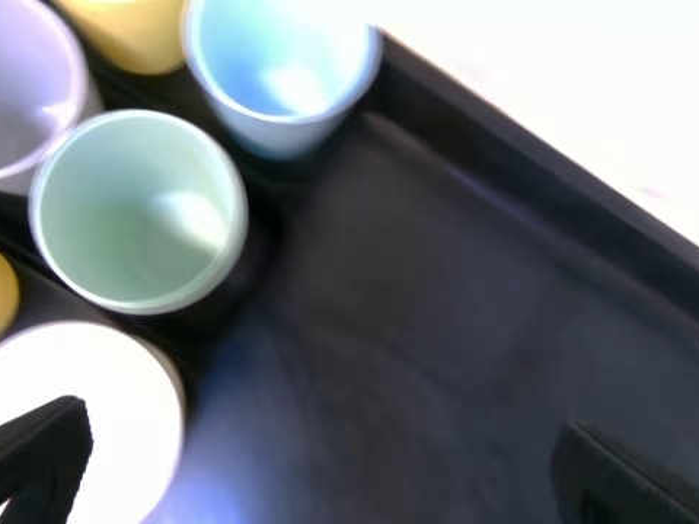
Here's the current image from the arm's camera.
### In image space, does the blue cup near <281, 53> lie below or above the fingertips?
Above.

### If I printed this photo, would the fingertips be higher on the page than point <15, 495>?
Yes.

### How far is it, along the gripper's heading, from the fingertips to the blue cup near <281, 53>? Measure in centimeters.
16.6 centimeters.

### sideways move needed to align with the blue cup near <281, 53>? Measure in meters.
Left 0.021 meters.

